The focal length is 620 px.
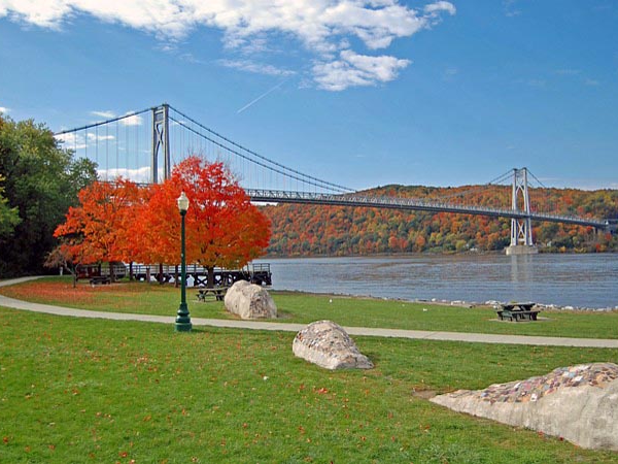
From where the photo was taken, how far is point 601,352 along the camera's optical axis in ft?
36.8

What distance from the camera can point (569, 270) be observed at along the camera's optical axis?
55972 millimetres

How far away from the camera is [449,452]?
6.22 meters

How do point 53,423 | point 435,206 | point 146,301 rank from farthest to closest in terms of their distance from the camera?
point 435,206
point 146,301
point 53,423

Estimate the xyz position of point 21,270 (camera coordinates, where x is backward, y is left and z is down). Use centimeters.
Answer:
(-4050, 1897, 255)

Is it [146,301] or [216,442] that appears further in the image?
[146,301]

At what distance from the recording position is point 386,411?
7.62 m

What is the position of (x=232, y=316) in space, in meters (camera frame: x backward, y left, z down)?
(-17.02, 2.12, 2.32)

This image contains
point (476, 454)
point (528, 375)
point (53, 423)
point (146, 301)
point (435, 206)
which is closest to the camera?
point (476, 454)

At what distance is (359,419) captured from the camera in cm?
734

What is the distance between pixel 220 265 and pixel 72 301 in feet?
35.8

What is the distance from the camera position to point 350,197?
7435cm

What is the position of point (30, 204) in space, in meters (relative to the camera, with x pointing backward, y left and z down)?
(-39.97, 18.12, -1.77)

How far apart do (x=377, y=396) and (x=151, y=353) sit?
451 cm

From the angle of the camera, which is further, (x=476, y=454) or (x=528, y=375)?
(x=528, y=375)

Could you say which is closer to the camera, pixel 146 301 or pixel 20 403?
pixel 20 403

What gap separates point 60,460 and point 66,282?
99.8 ft

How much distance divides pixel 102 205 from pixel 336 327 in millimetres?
28604

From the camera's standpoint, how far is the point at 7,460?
20.4ft

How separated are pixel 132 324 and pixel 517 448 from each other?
33.8 feet

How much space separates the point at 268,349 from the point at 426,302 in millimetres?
16652

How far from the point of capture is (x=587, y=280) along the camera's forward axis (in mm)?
42849

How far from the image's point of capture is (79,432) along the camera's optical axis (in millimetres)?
6944
